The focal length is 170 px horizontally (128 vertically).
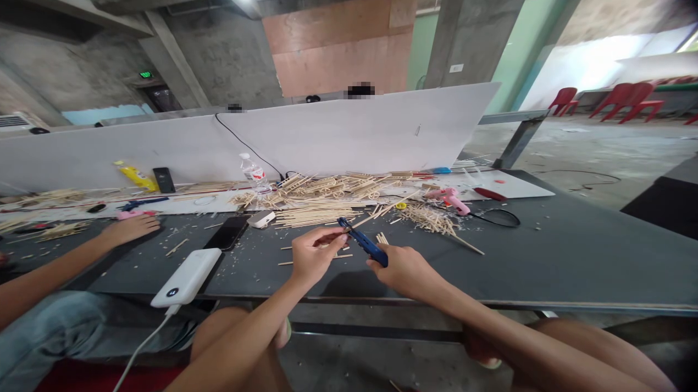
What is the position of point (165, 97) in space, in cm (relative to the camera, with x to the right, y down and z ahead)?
(-666.0, -476.4, 556.6)

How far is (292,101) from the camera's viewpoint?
135.89 inches

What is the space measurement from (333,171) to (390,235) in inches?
19.45

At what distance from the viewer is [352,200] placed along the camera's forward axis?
0.63 m

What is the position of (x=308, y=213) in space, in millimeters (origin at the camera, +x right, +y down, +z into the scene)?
(-136, 77, 557)

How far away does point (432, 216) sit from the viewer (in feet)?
1.74

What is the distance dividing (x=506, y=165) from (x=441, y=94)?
529 mm

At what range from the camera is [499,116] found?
68.3 cm

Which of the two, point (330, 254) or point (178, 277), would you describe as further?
point (178, 277)

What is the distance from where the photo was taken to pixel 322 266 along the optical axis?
27.0 centimetres

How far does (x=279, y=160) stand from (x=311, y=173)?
158 millimetres

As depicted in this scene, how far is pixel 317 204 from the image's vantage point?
1.986ft

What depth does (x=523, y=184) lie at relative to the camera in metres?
0.70

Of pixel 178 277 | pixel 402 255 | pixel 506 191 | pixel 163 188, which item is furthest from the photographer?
pixel 163 188

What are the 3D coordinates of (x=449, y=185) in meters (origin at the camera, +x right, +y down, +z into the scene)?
(0.378, -0.056, 0.723)

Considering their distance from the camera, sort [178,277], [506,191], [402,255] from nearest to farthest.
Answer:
[402,255] → [178,277] → [506,191]

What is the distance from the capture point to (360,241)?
296 millimetres

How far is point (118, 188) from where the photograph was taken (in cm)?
94.3

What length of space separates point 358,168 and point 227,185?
686 millimetres

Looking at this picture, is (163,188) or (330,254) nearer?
(330,254)

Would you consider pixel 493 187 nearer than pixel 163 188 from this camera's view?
Yes

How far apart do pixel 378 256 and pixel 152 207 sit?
3.291 ft

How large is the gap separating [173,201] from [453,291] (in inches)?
42.21
